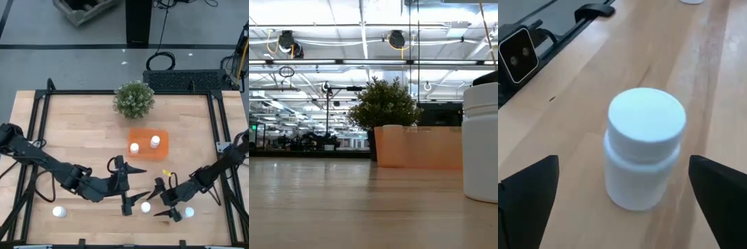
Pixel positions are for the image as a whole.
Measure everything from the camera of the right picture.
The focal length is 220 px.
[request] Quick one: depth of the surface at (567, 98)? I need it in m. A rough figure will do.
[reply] 0.21 m.
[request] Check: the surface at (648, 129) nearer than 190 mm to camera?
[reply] Yes.
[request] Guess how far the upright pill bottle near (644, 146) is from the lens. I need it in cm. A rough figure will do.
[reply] 10 cm.
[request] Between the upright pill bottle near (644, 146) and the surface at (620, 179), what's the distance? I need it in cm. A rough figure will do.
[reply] 3 cm.
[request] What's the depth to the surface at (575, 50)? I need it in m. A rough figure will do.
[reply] 0.27 m.
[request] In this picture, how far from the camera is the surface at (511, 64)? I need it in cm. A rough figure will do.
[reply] 20 cm.
